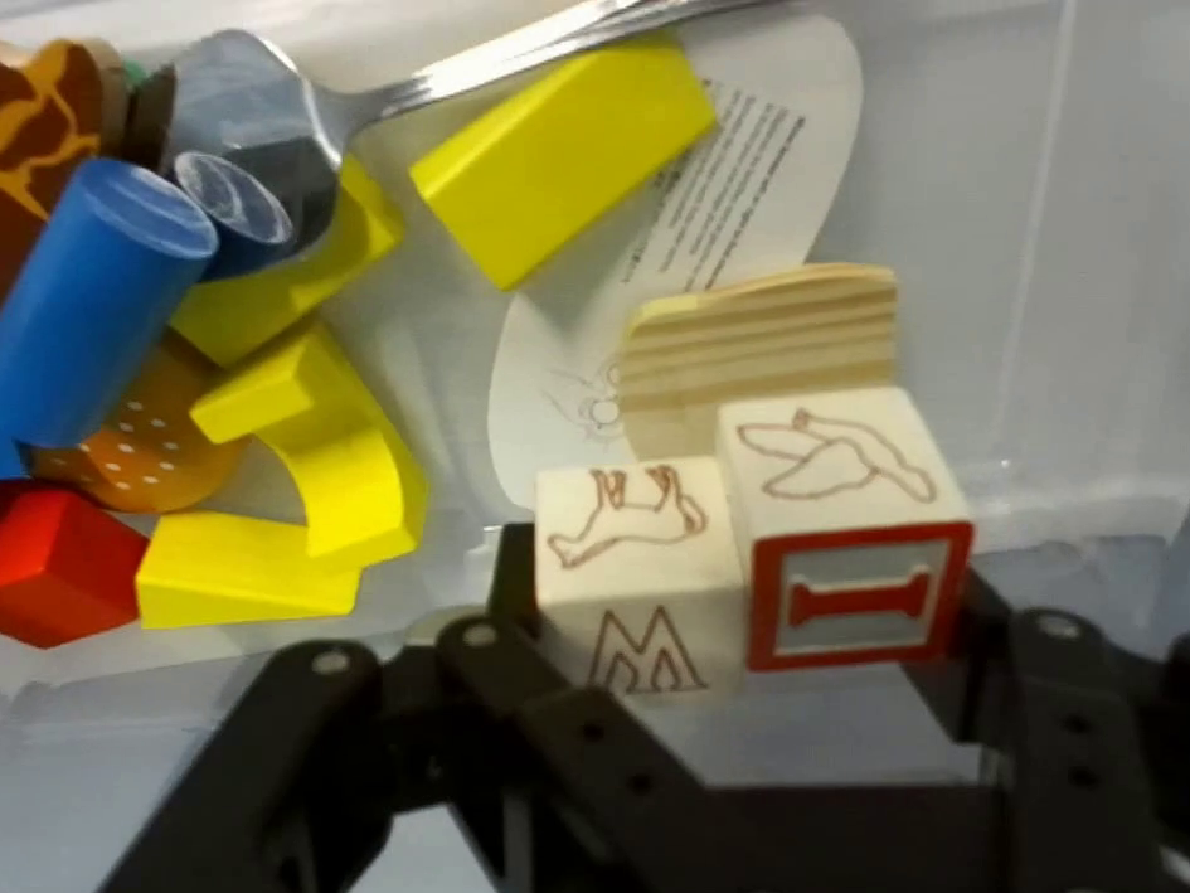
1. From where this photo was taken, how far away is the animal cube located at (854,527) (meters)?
0.127
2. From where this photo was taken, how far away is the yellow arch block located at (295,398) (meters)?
0.217
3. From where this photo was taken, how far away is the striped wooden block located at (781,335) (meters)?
0.226
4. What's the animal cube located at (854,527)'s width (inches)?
1.2
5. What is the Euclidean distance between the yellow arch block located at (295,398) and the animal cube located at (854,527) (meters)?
0.138
